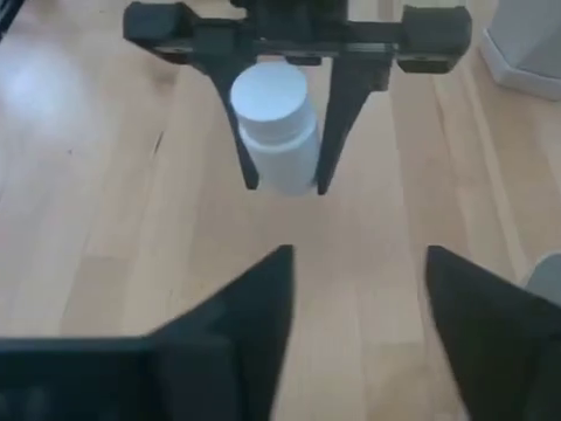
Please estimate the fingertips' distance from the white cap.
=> 9.3 cm
